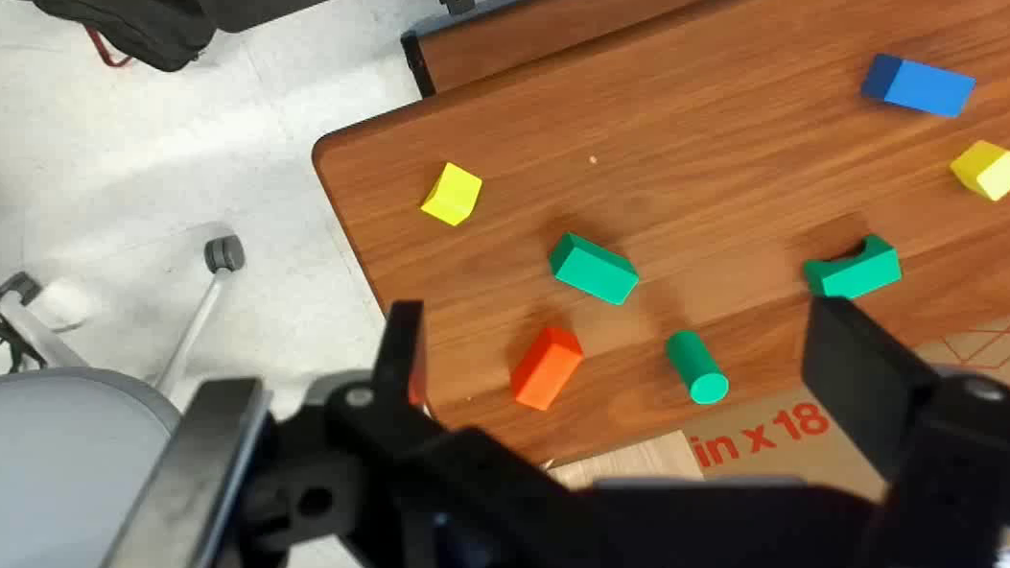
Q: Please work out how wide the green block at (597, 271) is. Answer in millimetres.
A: about 35 mm
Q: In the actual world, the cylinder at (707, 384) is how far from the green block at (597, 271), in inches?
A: about 5.2 in
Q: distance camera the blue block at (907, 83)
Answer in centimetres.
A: about 49.4 cm
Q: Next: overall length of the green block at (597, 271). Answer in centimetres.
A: about 6.8 cm
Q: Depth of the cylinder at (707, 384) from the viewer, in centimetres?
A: about 55.9 cm
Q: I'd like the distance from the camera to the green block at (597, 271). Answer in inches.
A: about 20.9 in
